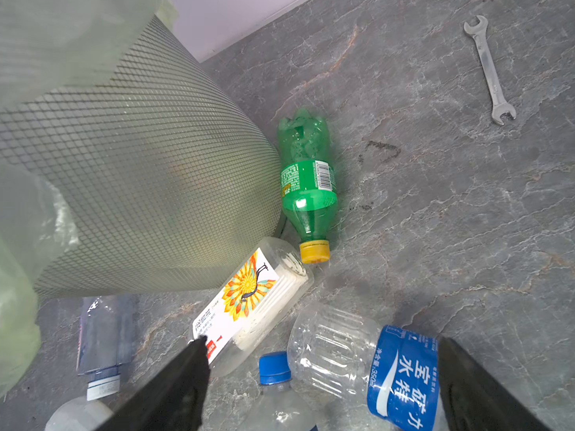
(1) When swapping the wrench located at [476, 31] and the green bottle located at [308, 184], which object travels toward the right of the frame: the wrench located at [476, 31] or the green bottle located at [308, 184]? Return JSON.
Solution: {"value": "the green bottle"}
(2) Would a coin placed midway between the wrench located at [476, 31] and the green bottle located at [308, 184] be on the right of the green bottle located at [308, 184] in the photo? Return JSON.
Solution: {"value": "yes"}
